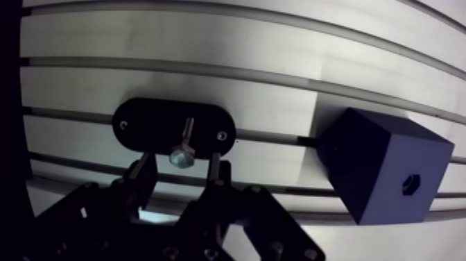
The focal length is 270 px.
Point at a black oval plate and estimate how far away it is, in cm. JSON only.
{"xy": [149, 125], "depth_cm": 20.7}
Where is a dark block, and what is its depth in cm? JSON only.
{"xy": [367, 163], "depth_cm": 17.5}
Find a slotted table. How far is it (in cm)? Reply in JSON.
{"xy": [207, 62], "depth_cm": 20.2}
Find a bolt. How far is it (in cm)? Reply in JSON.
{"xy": [184, 142], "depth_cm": 18.3}
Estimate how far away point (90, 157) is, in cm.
22.8
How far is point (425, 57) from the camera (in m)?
0.205
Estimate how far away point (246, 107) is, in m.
0.216
